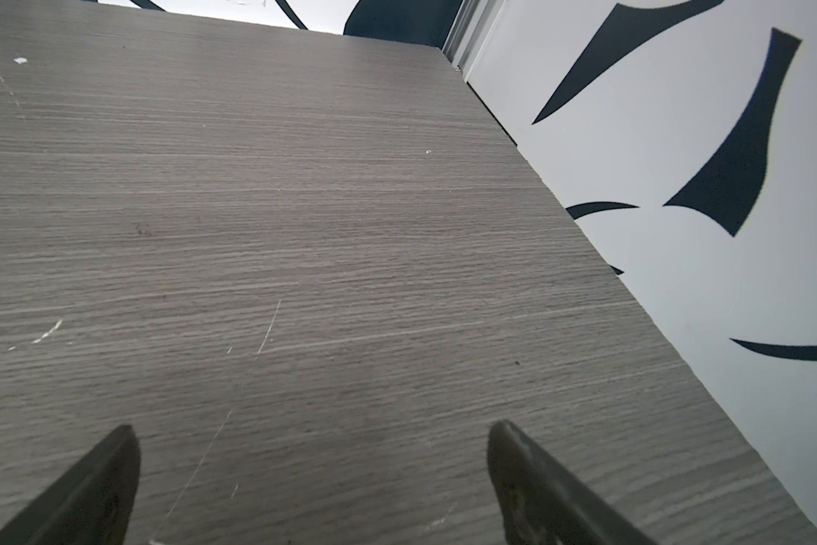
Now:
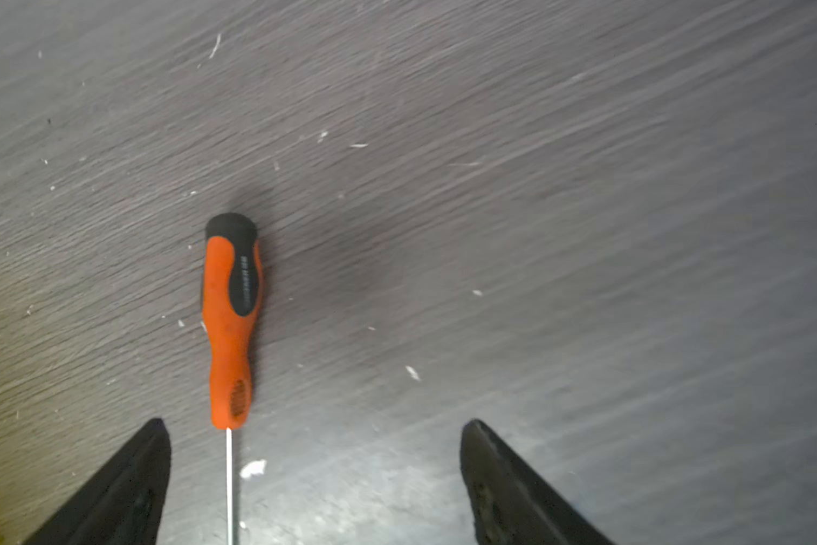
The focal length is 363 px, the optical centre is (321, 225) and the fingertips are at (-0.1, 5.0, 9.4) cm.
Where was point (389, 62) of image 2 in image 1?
[239, 427]
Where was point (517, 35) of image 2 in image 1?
[379, 444]
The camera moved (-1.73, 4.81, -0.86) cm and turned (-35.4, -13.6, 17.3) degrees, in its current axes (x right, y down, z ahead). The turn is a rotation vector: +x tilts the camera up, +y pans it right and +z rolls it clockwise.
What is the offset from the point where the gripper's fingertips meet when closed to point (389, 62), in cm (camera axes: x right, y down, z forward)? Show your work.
Match in image 1: (239, 427)
Lens distortion: small, but non-square pixels can throw off triangulation
Depth by eye ≈ 16.2 cm
Right of the camera ≈ 3.0 cm
Down from the camera ≈ -6.8 cm
Offset = (right, down, depth) − fingertips = (3.0, -6.8, 16.2) − (-0.1, 5.0, 9.4) = (3.1, -11.8, 6.8) cm
Would the fingertips close on that exact spot? no
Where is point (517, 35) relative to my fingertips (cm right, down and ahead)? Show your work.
Match in image 1: (379, 444)
Lens distortion: small, but non-square pixels can throw off triangulation
Depth by eye ≈ 15.4 cm
Right of the camera ≈ 8.4 cm
Down from the camera ≈ -7.6 cm
Offset = (right, down, depth) − fingertips = (8.4, -7.6, 15.4) − (-0.1, 5.0, 9.4) = (8.5, -12.6, 6.0) cm
Would the fingertips close on that exact spot? no
